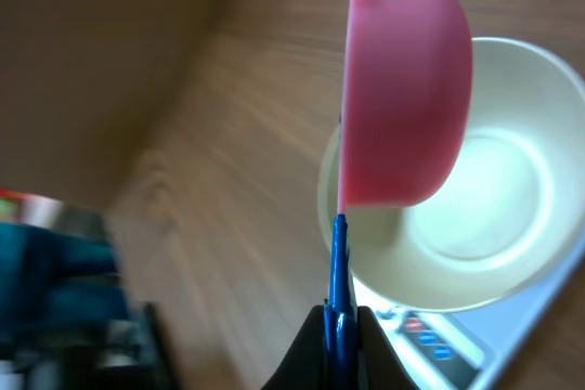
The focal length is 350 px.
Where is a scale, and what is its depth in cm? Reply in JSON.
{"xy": [456, 347], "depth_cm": 24.5}
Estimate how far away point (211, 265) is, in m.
0.501
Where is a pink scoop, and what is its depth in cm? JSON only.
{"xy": [386, 68], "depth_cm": 8.9}
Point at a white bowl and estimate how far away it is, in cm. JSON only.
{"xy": [449, 252], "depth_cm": 25.0}
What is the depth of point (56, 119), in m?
0.700
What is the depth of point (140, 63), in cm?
73.6
